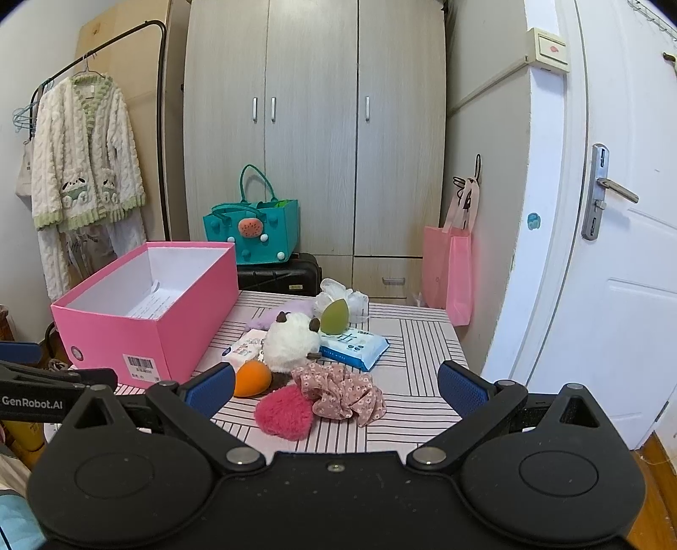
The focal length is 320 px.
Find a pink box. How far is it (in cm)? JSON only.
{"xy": [127, 320], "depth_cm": 29.5}
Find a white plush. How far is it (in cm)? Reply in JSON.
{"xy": [290, 340], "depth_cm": 37.6}
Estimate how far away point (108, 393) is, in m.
0.070
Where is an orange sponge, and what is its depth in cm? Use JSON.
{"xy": [252, 379], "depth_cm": 34.9}
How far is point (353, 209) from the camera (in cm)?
120.9
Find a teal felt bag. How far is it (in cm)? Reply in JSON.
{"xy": [262, 229], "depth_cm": 103.4}
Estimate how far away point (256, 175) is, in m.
1.140
